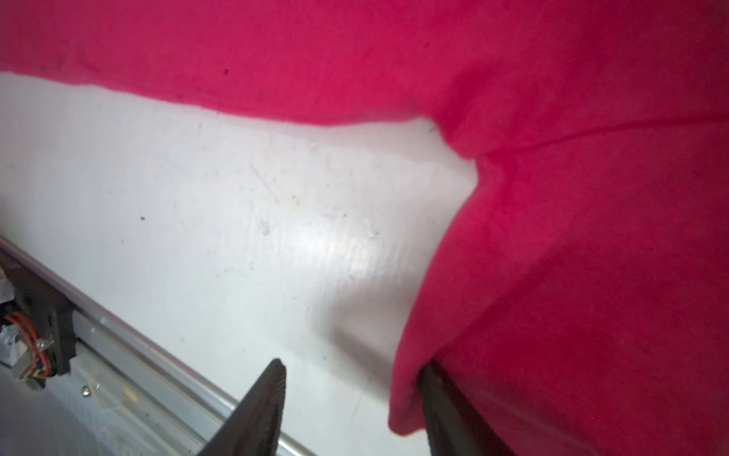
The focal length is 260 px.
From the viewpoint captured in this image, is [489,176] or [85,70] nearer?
[489,176]

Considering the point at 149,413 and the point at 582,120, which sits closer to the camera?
the point at 582,120

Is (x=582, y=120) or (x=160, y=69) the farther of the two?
(x=160, y=69)

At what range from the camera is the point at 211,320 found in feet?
0.474

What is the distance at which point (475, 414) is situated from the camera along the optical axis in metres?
0.065

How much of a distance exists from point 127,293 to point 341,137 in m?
0.186

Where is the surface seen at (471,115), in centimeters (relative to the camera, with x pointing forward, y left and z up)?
(7.4, -3.5, 3.0)

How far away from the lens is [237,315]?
135mm

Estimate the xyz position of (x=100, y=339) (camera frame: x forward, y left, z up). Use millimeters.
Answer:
(201, 198, -84)

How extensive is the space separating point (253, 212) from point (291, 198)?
0.90 inches

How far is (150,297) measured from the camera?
0.166 m

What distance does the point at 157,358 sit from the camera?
6.85 inches

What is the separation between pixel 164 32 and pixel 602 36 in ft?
0.537

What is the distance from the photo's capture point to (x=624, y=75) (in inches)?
2.37

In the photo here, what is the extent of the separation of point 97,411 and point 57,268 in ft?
0.404

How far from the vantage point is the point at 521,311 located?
0.078 metres

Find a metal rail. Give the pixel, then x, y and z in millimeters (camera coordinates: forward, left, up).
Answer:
[138,343], at (181, 151, -77)

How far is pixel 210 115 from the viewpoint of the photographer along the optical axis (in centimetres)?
11.8
